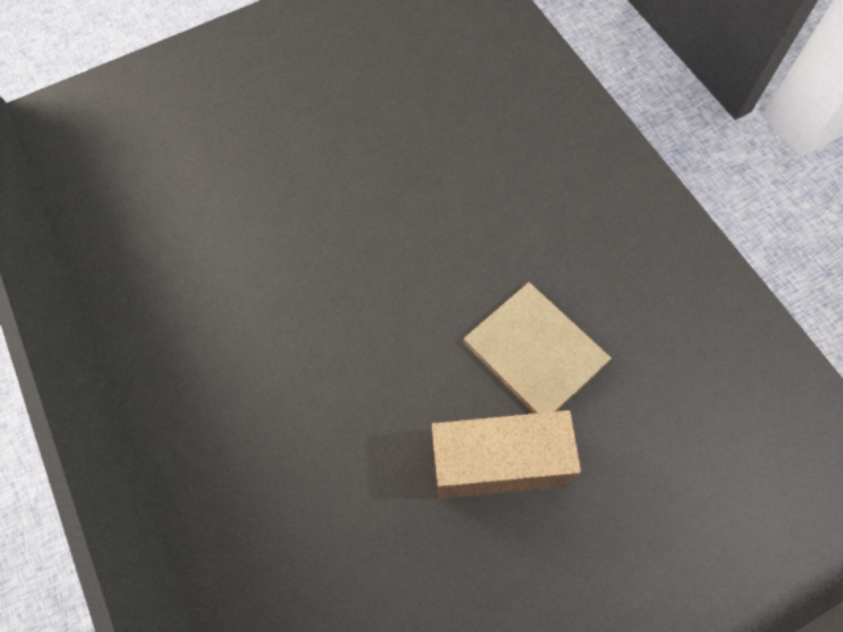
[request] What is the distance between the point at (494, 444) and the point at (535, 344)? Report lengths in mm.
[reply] 230
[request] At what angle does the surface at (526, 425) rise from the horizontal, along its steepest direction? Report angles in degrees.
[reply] 0
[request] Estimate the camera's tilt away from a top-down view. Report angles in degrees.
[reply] 23
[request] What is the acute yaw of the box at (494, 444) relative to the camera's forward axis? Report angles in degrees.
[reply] 90
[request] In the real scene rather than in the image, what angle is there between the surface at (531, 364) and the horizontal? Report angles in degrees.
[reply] 0
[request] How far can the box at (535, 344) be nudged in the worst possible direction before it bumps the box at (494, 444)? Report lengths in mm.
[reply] 12
